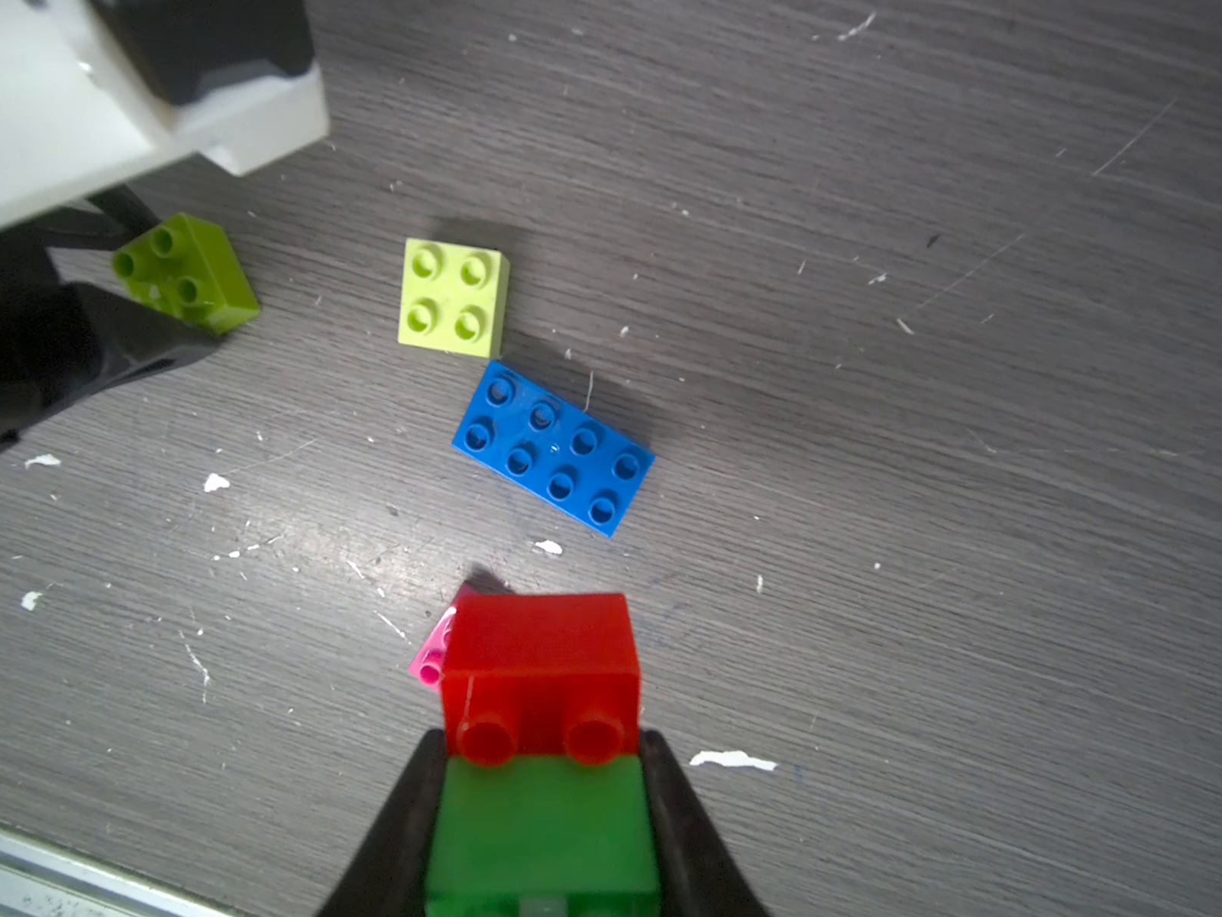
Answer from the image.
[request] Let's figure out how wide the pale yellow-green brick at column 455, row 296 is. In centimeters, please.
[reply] To fit around the pale yellow-green brick at column 455, row 296, the fingers should spread 3.5 centimeters.
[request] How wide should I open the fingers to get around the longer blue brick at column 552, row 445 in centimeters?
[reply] The breadth of the longer blue brick at column 552, row 445 is about 3.1 centimeters.
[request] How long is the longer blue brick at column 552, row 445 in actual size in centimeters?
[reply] The real-world length of the longer blue brick at column 552, row 445 comes to approximately 6.4 centimeters.
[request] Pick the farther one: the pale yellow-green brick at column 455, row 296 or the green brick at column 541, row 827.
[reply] Depth comparison of the pale yellow-green brick at column 455, row 296 and the green brick at column 541, row 827: the farther is the pale yellow-green brick.
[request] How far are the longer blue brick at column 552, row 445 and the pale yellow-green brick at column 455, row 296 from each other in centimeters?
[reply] The vector from the longer blue brick at column 552, row 445 to the pale yellow-green brick at column 455, row 296 has a length of 5.5 centimeters.
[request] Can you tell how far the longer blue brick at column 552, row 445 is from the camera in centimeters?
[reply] Relative to the camera, the longer blue brick at column 552, row 445 sits at a depth of 17.4 centimeters.
